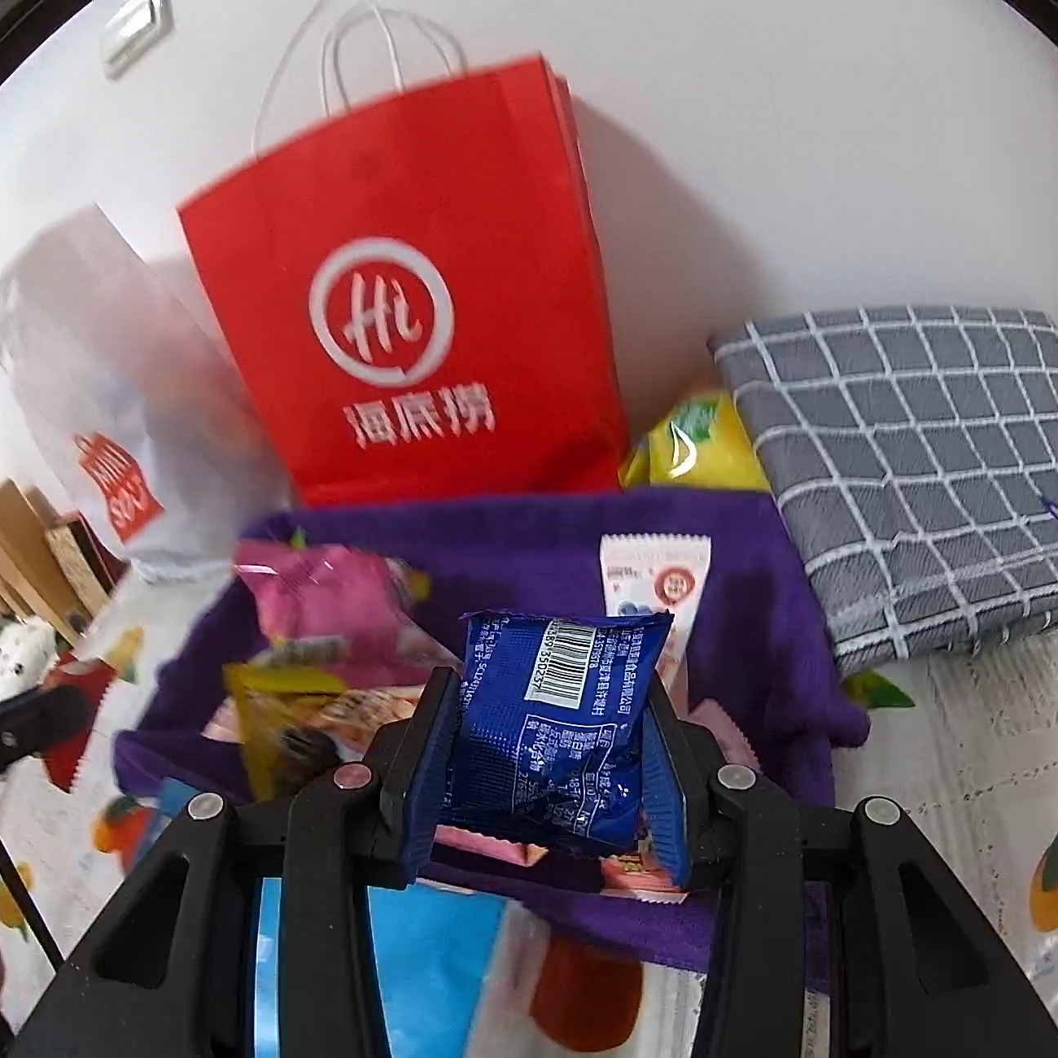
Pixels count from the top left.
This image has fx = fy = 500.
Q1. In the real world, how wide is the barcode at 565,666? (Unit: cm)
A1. approx. 1.2 cm

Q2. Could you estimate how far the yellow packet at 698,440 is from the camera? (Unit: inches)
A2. approx. 11.0 in

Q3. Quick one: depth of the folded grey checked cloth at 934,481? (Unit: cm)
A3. approx. 22.1 cm

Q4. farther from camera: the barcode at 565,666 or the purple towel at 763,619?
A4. the purple towel

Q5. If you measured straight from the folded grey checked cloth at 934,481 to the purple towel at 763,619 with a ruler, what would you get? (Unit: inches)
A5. approx. 5.7 in

